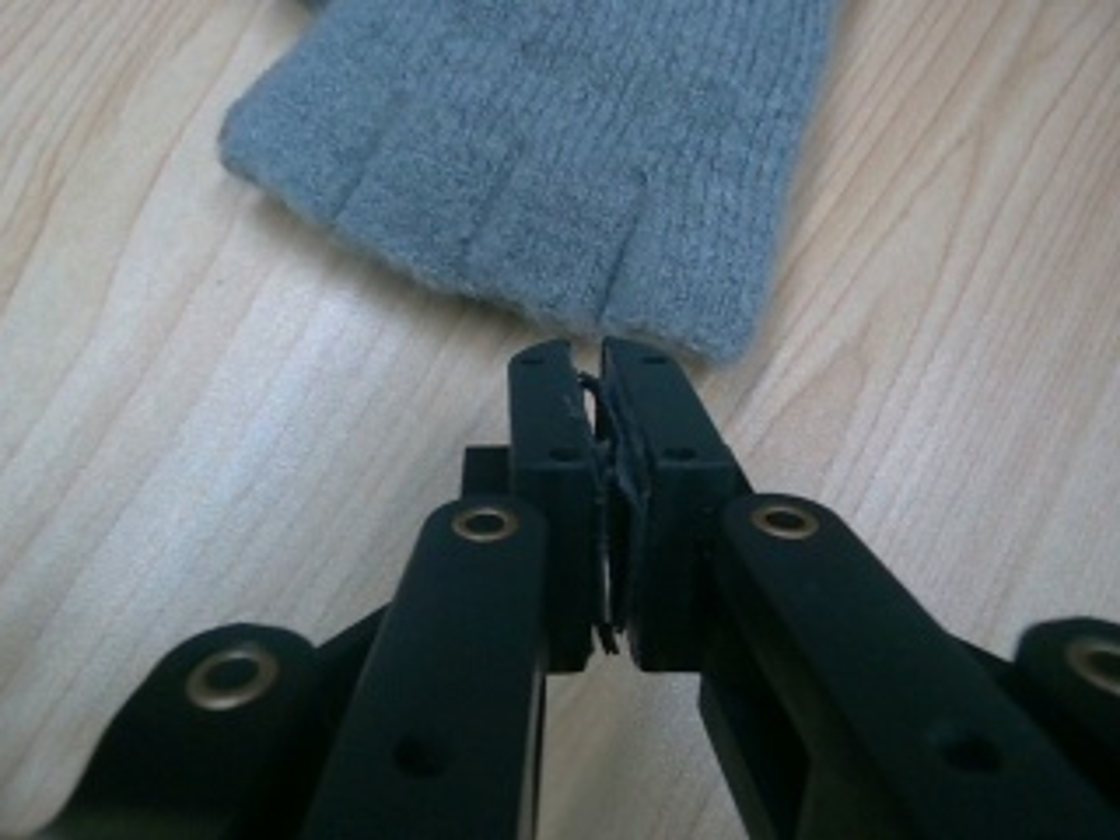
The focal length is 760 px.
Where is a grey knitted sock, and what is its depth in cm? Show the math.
Pixel: (537, 145)
Edges: (264, 80), (787, 182)
Size in pixels = √((787 − 264)² + (182 − 80)²) = 533 px
Actual size ≈ 8.9 cm
Depth = focal length × actual size / size in pixels = 760 × 8.9 / 533 = 12.7 cm
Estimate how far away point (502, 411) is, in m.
0.126
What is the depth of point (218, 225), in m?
0.135
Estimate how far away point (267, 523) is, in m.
0.120
